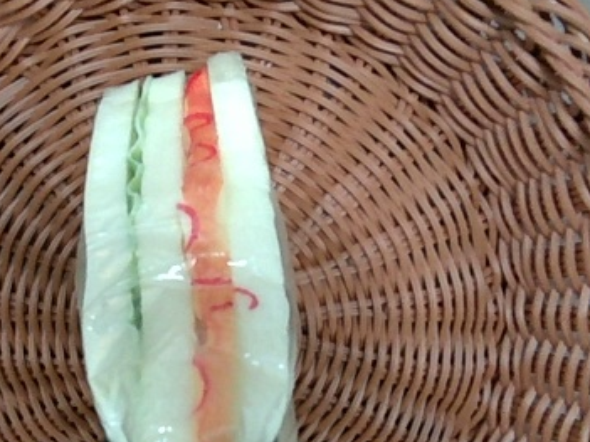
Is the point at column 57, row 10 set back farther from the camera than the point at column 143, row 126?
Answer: yes
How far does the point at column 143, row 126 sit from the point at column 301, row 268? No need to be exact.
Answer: Straight-line distance, the point at column 301, row 268 to the point at column 143, row 126: 9 cm.
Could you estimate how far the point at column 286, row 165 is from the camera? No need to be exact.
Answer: Along the camera's viewing axis, the point at column 286, row 165 is 22 cm out.
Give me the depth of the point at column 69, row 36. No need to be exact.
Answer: The point at column 69, row 36 sits 21 cm from the camera.
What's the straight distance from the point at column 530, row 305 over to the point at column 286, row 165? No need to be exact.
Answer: The straight-line distance between the point at column 530, row 305 and the point at column 286, row 165 is 10 cm.
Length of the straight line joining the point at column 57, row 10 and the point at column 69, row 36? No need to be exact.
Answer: As the crow flies, the point at column 57, row 10 to the point at column 69, row 36 is 1 cm.
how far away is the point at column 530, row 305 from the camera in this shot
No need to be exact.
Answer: The distance from the camera to the point at column 530, row 305 is 23 cm.
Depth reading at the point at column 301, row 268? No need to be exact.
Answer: The distance from the camera to the point at column 301, row 268 is 23 cm.
